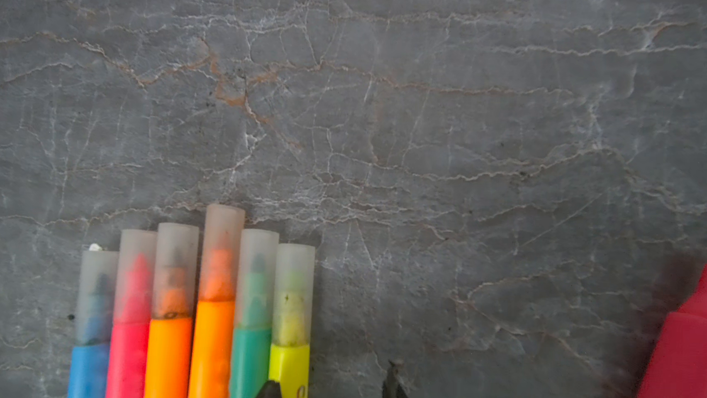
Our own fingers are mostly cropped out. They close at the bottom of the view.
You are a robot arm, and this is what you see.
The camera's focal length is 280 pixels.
**Should the end effector go left or right so it's aligned with the yellow pen at (x=291, y=363)?**
Left

**Based on the wrist camera, what up or down move of the end effector aligns it with the yellow pen at (x=291, y=363), in cm?**
0.3 centimeters up

